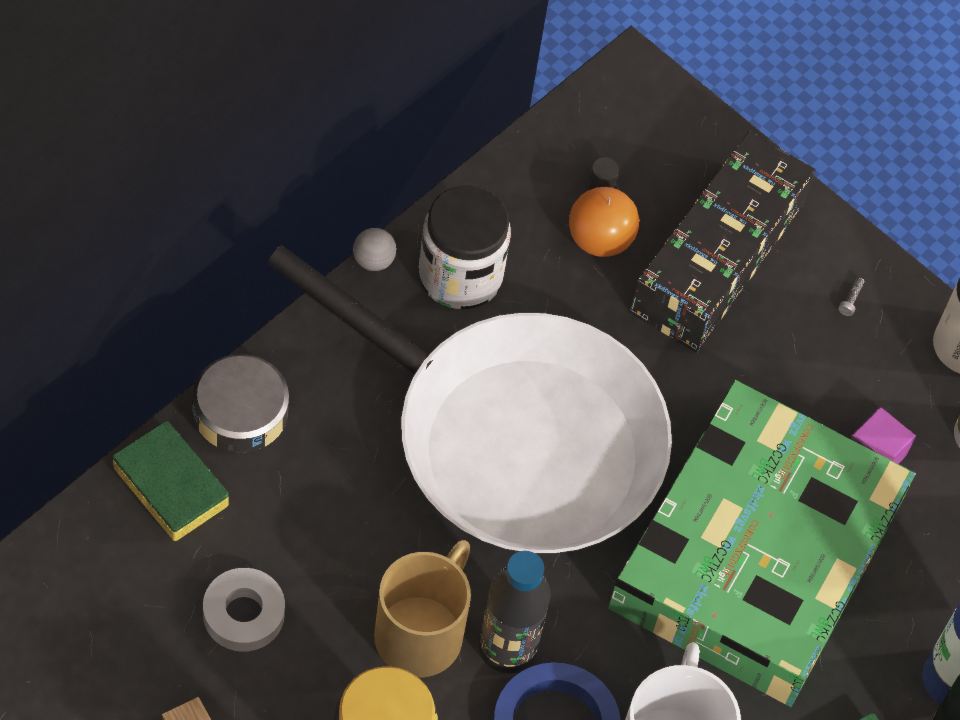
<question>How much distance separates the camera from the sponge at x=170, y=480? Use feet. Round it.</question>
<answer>8 ft</answer>
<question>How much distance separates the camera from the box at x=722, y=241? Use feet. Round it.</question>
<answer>8 ft</answer>
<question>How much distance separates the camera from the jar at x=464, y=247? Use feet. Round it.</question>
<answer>8 ft</answer>
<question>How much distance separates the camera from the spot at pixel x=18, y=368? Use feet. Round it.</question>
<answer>8 ft</answer>
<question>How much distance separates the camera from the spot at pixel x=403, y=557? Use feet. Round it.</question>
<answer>8 ft</answer>
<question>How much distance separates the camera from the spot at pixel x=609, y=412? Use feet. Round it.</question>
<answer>8 ft</answer>
